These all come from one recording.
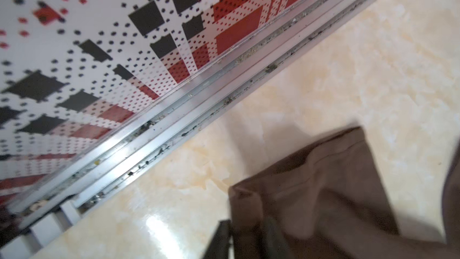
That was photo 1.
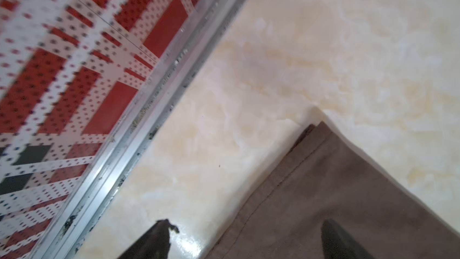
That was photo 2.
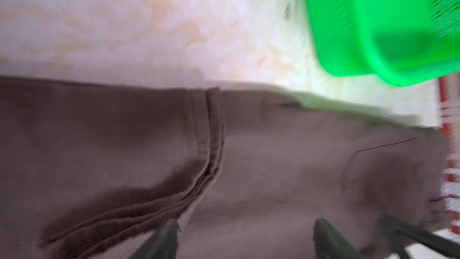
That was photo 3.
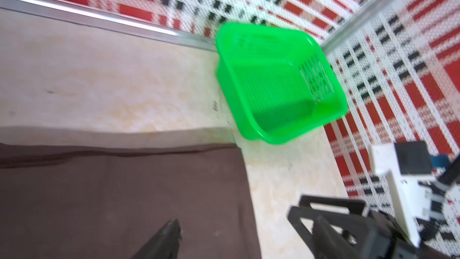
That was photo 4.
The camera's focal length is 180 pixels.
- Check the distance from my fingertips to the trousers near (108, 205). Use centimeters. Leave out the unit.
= 25.0
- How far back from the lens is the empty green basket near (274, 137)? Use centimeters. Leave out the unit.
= 35.0
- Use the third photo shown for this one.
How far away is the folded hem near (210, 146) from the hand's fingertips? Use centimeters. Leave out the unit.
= 10.3
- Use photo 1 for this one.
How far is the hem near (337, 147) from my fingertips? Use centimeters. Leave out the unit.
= 13.0
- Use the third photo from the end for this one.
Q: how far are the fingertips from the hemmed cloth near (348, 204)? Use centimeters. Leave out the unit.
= 14.4
